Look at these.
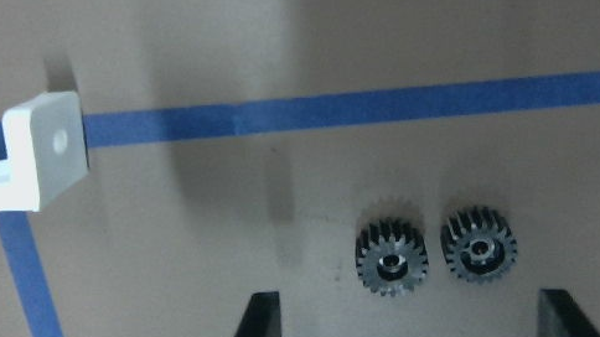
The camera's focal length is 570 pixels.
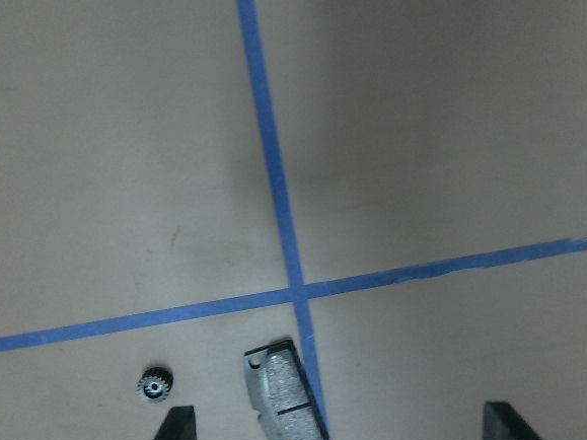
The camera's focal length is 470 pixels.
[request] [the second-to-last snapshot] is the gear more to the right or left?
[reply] right
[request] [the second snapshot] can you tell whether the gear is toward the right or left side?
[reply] left
